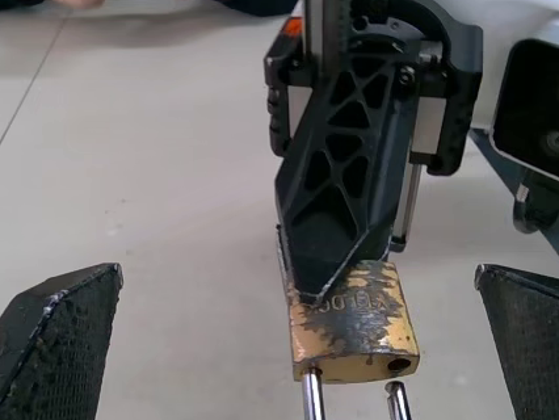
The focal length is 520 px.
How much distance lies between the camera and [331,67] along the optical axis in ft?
0.47

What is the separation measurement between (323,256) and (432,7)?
92mm

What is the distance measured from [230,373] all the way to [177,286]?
2.62 inches

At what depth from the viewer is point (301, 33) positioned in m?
0.15

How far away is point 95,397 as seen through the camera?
8.5cm

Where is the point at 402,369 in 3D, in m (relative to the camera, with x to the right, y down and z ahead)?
(0.023, 0.030, 0.096)

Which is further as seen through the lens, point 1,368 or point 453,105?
point 453,105

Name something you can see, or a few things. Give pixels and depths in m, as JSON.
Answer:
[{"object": "brass padlock", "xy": [353, 334], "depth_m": 0.095}]

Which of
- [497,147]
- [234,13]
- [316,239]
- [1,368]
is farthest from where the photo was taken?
[234,13]

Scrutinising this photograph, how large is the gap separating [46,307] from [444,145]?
0.393ft

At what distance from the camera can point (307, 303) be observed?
10.0 centimetres

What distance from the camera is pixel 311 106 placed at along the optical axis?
0.13 metres

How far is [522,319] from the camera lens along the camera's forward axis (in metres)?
0.09

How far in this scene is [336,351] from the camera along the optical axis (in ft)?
0.31

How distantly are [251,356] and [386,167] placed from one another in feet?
0.55

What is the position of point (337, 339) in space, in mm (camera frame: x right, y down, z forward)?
(11, 24, 95)

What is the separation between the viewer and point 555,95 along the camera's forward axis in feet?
0.49

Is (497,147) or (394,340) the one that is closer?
(394,340)
